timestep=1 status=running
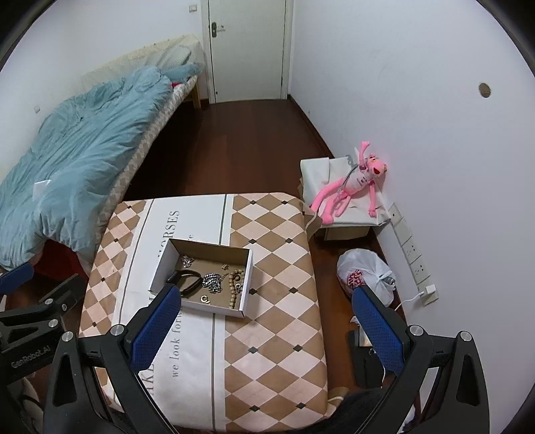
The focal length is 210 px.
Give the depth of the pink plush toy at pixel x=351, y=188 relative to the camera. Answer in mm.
874 mm.
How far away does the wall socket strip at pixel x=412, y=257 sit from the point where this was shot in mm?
650 mm.
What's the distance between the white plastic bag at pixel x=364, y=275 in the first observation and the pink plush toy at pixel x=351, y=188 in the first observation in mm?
397 mm.
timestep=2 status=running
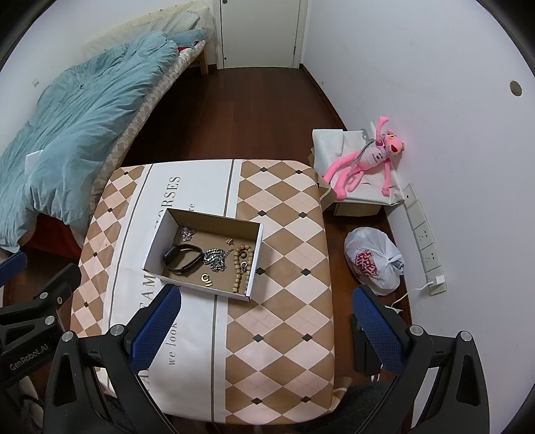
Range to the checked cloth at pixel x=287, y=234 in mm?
401 mm.
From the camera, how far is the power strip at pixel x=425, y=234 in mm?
600 mm.
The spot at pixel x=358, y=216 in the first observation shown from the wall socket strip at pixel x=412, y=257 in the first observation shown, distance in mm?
306 mm.
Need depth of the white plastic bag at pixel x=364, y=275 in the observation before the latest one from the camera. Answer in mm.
705 mm.
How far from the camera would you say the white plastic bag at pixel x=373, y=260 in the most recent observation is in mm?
646 mm.
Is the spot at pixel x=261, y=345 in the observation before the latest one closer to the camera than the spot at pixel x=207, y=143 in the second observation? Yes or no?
Yes.
